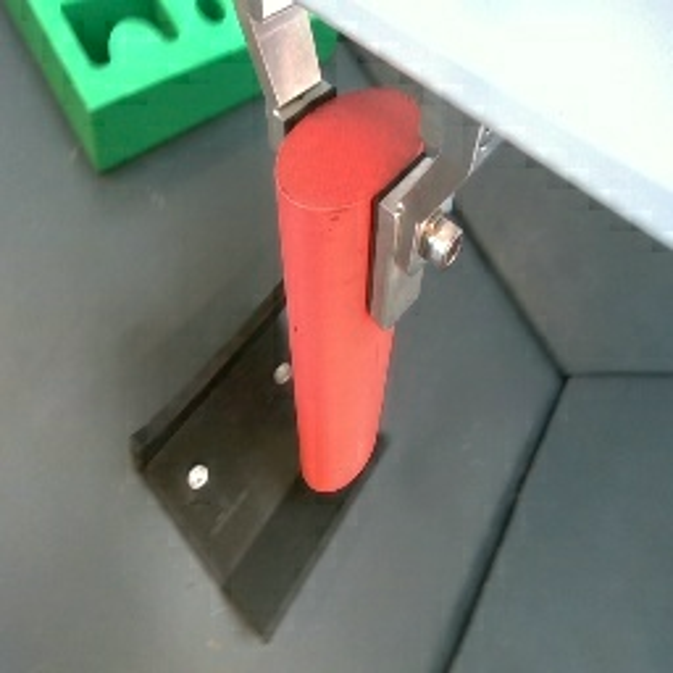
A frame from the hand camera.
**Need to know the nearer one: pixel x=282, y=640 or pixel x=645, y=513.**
pixel x=282, y=640

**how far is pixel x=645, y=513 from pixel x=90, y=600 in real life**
about 38.8 centimeters

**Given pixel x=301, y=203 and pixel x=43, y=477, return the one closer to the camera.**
pixel x=301, y=203

